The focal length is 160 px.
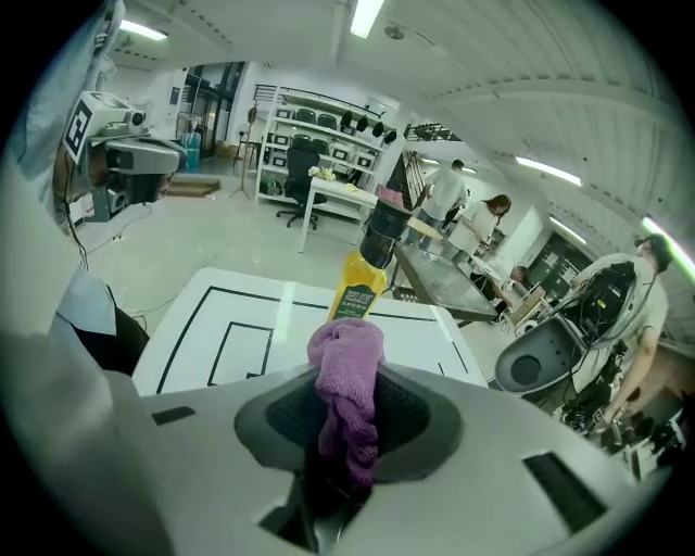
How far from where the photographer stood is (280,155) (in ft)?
7.589

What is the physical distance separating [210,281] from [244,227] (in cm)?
212.6

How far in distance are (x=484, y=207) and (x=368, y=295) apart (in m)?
2.248

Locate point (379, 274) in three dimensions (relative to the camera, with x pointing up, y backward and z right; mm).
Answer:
(6, -174, 30)

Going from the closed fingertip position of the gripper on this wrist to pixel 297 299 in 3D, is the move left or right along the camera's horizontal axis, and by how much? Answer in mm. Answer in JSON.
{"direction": "left", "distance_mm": 96}

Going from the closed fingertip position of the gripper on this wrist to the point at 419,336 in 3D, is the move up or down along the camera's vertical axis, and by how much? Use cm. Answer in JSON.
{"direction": "down", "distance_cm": 6.8}

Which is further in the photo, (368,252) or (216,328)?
(216,328)

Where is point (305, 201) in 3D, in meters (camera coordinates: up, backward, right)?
(1.065, -2.050, -0.618)

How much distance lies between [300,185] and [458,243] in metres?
2.246

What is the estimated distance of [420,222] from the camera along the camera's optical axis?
1.910m

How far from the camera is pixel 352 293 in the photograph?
18.6 centimetres

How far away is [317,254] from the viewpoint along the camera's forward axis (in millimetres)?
1966

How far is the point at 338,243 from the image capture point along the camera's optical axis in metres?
2.334

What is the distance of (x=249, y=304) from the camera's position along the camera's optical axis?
255mm

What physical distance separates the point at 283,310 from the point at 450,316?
0.422 meters

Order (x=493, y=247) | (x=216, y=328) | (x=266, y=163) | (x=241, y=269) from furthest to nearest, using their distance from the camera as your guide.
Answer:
(x=493, y=247)
(x=266, y=163)
(x=241, y=269)
(x=216, y=328)

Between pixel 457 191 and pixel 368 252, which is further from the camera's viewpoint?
pixel 457 191

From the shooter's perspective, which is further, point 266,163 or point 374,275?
point 266,163

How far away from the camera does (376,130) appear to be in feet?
6.803

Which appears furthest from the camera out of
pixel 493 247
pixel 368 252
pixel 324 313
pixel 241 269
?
pixel 493 247

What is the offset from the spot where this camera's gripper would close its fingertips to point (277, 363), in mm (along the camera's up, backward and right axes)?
(-65, -99, -98)

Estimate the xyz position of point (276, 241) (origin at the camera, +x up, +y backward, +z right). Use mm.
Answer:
(473, -1887, -924)

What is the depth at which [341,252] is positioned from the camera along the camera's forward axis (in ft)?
7.166

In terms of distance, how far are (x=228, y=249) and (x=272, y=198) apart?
1.453 meters

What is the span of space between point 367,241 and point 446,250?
2.271m

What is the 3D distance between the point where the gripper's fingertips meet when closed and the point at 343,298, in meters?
0.090

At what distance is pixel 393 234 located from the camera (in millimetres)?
150
